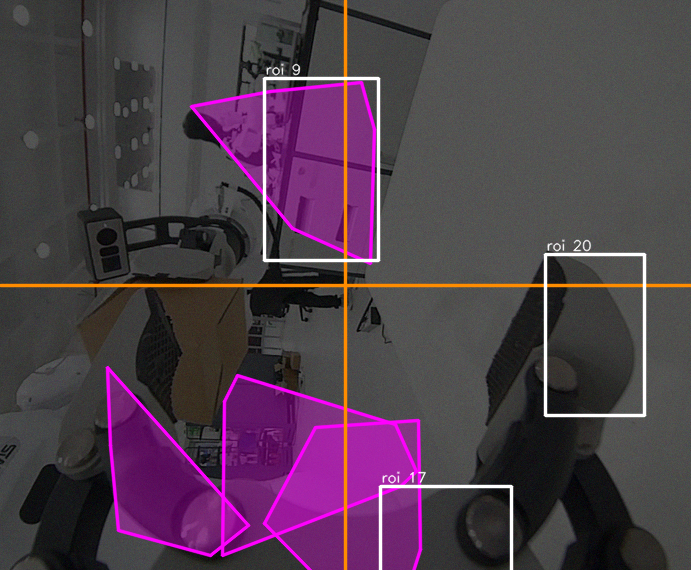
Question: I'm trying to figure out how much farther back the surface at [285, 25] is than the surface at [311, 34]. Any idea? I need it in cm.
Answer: 497.3 cm.

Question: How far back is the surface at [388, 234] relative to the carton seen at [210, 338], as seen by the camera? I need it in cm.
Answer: 54.2 cm.

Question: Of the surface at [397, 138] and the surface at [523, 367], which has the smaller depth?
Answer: The surface at [523, 367].

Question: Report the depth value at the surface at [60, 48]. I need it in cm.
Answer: 541.3 cm.

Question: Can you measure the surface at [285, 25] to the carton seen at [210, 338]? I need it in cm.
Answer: 710.8 cm.

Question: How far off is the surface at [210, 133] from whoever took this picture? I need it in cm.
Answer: 214.0 cm.

